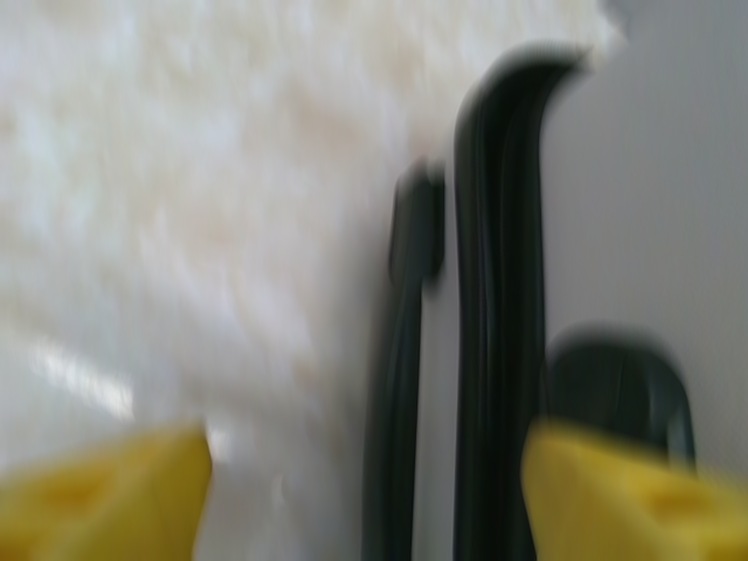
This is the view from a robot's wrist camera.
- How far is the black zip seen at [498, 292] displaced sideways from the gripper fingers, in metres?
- Best guess: 0.041 m right.
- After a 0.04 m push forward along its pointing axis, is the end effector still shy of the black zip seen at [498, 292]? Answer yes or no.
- yes
